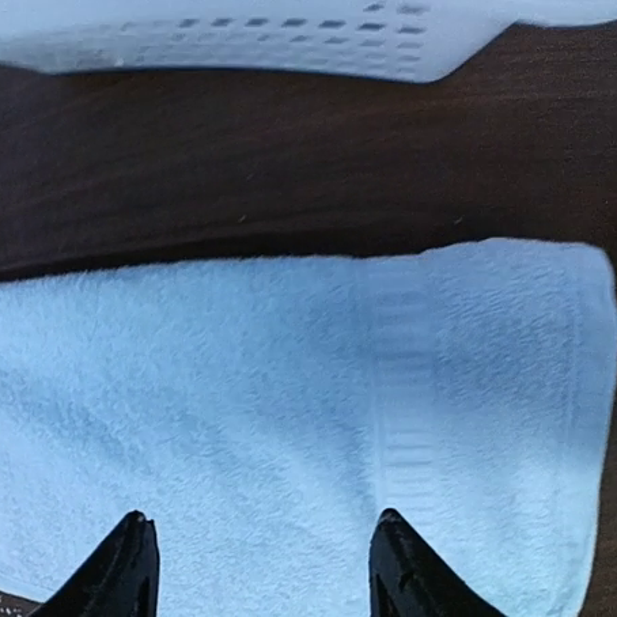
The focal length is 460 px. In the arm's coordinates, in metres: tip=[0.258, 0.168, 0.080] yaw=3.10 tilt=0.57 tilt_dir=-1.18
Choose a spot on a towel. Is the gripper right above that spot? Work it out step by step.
Towel: at (258, 402)
Where the gripper would land: (312, 455)
Error right in the image: about -0.020 m
Error up in the image: about 0.020 m
Image right, in the arm's axes = (cos(yaw), sin(yaw)) = (cos(3.10), sin(3.10)) = (-0.999, 0.042)
Image up, in the arm's axes = (-sin(yaw), cos(yaw)) = (-0.042, -0.999)
Move = error right * image right + error up * image up = -0.020 * (-0.999, 0.042) + 0.020 * (-0.042, -0.999) = (0.019, -0.021) m
New position = tip + move = (0.258, 0.168) + (0.019, -0.021) = (0.277, 0.147) m
Distance to move = sqrt(0.019^2 + (-0.021)^2) = 0.028 m
Lined up (within 0.02 m)? 0.028 >= 0.02, so no
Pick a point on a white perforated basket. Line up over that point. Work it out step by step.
White perforated basket: at (398, 22)
Where the gripper would land: (312, 455)
Error right in the image: about 0.036 m
Error up in the image: about 0.119 m
Image right, in the arm's axes = (cos(yaw), sin(yaw)) = (cos(3.10), sin(3.10)) = (-0.999, 0.042)
Image up, in the arm's axes = (-sin(yaw), cos(yaw)) = (-0.042, -0.999)
Move = error right * image right + error up * image up = 0.036 * (-0.999, 0.042) + 0.119 * (-0.042, -0.999) = (-0.041, -0.117) m
New position = tip + move = (0.258, 0.168) + (-0.041, -0.117) = (0.217, 0.051) m
Distance to move = sqrt((-0.041)^2 + (-0.117)^2) = 0.124 m
Lined up already (within 0.02 m)? 0.124 >= 0.02, so no
